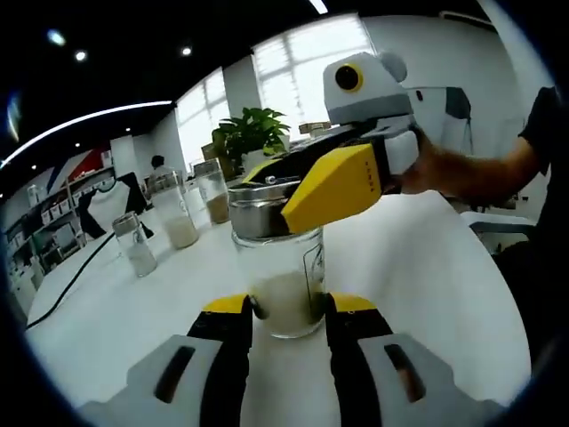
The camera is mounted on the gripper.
**Question:** Find the depth of the spot at (x=259, y=200). Tell me briefly.
**Answer:** It's 2.8 in away.

**Question:** How far does the camera sit from the spot at (x=258, y=321)? Tell me briefly.
**Answer:** The camera is 4.6 in from the spot at (x=258, y=321).

**Question:** what depth is the spot at (x=185, y=291) at
Tell me briefly.
**Answer:** Approximately 6.3 in.

